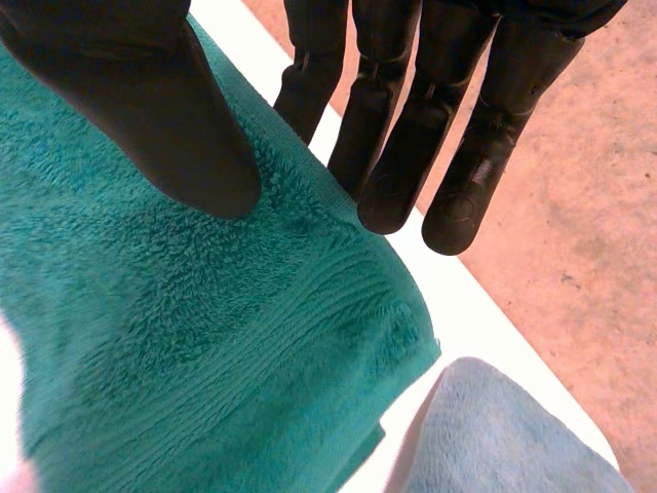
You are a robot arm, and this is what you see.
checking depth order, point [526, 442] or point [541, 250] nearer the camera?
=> point [526, 442]
